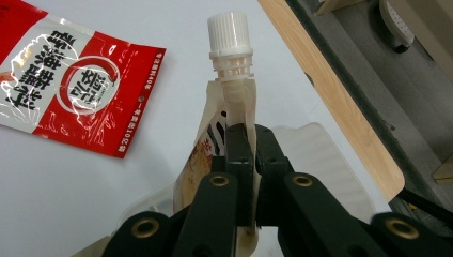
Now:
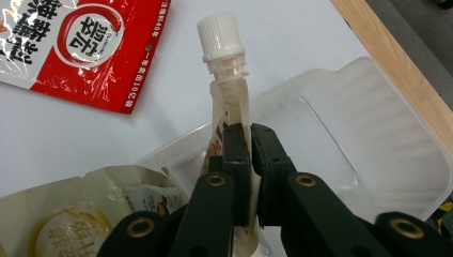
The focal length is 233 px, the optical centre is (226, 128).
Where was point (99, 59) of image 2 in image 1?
[97, 106]
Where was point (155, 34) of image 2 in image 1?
[147, 87]
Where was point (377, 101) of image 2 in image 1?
[325, 156]
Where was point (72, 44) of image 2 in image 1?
[72, 92]
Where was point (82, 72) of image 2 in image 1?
[81, 118]
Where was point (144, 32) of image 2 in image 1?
[138, 84]
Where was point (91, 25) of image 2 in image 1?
[90, 75]
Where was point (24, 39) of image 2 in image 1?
[29, 87]
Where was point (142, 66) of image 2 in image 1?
[135, 115]
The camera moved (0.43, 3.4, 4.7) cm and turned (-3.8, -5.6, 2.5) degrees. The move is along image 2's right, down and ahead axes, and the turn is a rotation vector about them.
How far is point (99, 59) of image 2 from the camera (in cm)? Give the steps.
In image 1: (97, 106)
Lens distortion: small
Corrected for the turn = (97, 106) rotated by (3.8, 5.6, -2.5) degrees = (123, 97)
Disparity in y = 97 - 59 = 38 px
Pixels from centre = 97 - 128 = -31 px
Depth = (focal length * move down - pixels from centre * move ahead) / disparity = (233 * 3.4 - (-31) * 4.7) / 38 = (792.2 - (-145.7)) / 38 = 937.9 / 38 = 24.7 cm
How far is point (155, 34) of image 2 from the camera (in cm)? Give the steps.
In image 1: (147, 87)
Lens distortion: small
Corrected for the turn = (147, 87) rotated by (3.8, 5.6, -2.5) degrees = (169, 75)
Disparity in y = 75 - 34 = 41 px
Pixels from centre = 75 - 128 = -53 px
Depth = (focal length * move down - pixels from centre * move ahead) / disparity = (233 * 3.4 - (-53) * 4.7) / 41 = (792.2 - (-249.1)) / 41 = 1041.3 / 41 = 25.4 cm
